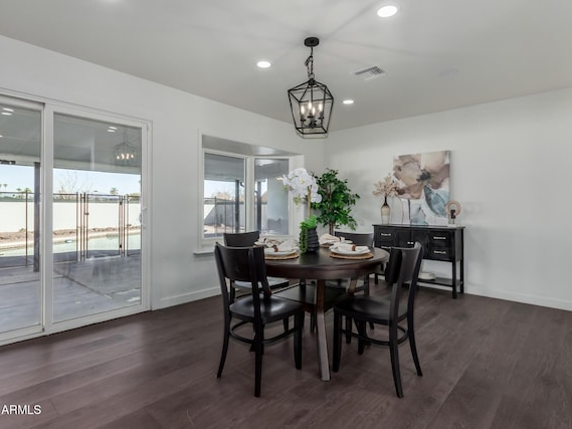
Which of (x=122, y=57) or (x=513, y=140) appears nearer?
(x=122, y=57)

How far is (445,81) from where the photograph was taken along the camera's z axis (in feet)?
11.5

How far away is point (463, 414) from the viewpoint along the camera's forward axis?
5.78ft

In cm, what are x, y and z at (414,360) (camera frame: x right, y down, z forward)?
(89, 101, 215)

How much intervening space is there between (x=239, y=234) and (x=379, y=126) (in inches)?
128

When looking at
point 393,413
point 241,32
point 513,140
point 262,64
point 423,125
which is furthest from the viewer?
point 423,125

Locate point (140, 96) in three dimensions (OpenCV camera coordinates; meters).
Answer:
(-1.62, -1.31, 3.53)

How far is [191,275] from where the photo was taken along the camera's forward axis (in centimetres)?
401

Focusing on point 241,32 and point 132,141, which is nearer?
point 241,32

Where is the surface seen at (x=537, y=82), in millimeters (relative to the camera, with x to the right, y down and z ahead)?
(2845, -1490, 3491)

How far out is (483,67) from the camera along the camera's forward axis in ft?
10.3

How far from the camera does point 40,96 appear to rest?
9.39 ft

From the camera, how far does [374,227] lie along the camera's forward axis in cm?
475

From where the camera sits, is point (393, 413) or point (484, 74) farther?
point (484, 74)

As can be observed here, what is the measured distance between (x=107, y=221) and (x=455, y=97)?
4.49m

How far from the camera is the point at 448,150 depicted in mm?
4489

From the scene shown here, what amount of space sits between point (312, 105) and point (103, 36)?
1.90 m

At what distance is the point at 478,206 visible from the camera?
4.26 metres

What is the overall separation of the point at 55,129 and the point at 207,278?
2.34 metres

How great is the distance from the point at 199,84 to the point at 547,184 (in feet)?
14.3

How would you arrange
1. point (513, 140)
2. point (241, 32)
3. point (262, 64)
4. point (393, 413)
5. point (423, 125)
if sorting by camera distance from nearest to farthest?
1. point (393, 413)
2. point (241, 32)
3. point (262, 64)
4. point (513, 140)
5. point (423, 125)

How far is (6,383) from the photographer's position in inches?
83.5

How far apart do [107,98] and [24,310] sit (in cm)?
223
